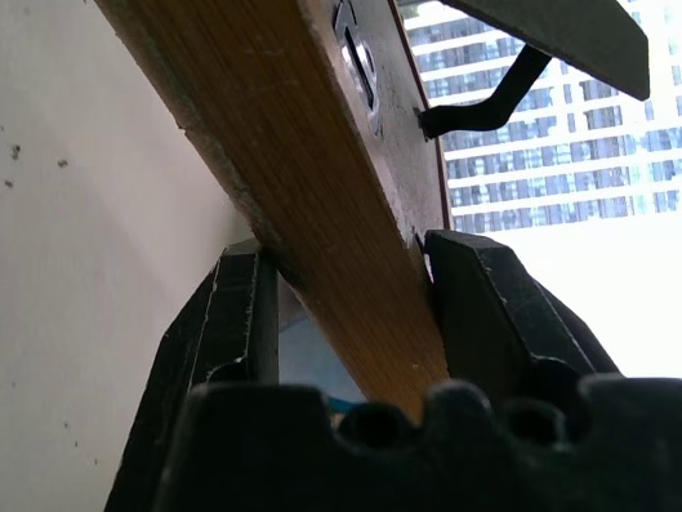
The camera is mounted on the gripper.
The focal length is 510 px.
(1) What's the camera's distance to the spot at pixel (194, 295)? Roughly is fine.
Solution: 3 inches.
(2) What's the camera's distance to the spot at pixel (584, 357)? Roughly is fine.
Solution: 3 inches.
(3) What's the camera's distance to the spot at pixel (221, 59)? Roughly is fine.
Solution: 3 inches.
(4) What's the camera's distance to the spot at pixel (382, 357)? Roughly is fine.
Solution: 4 inches.
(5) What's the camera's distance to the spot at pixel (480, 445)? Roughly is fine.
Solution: 2 inches.
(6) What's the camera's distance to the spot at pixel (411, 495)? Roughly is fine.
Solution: 2 inches.
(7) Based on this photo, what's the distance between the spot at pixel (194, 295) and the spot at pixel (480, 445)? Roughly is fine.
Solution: 2 inches.
